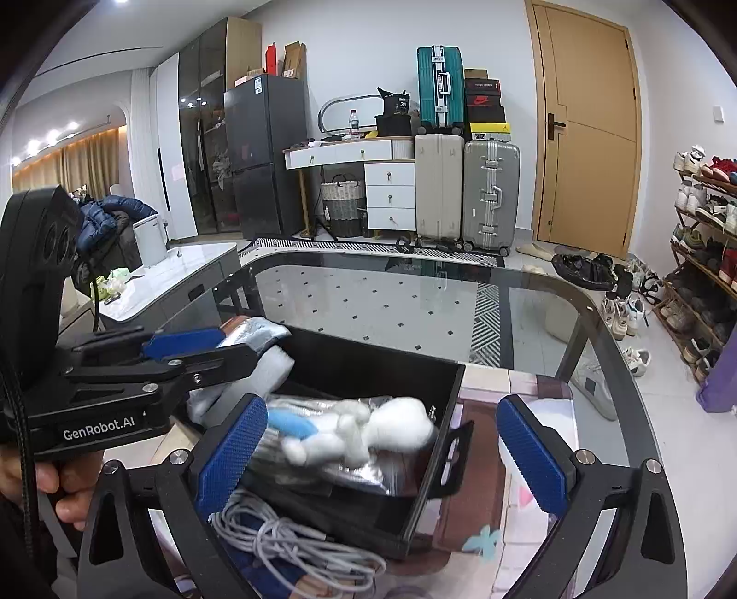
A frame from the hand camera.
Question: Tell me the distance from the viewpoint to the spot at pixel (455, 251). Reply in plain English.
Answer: The camera sees the spot at pixel (455, 251) at a depth of 175.6 cm.

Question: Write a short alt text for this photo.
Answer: Gripper above a black box indoors

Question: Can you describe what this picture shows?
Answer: A gripper is held over a glass-topped table with a black box holding a white plush toy, in a room with suitcases, a fridge and a rack of shoes.

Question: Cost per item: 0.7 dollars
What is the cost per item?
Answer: 0.7 dollars

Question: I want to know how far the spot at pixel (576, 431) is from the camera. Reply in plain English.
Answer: From the viewpoint of this photo, the spot at pixel (576, 431) is 19.6 cm away.

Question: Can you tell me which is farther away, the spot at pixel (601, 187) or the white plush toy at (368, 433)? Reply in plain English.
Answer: Of the spot at pixel (601, 187) and the white plush toy at (368, 433), the camera is farther from the spot at pixel (601, 187).

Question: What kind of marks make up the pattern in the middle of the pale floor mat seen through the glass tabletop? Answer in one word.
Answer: Dots

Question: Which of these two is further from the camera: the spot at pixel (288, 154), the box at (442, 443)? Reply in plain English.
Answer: In terms of distance to the camera, between the spot at pixel (288, 154) and the box at (442, 443) the larger belongs to the spot at pixel (288, 154).

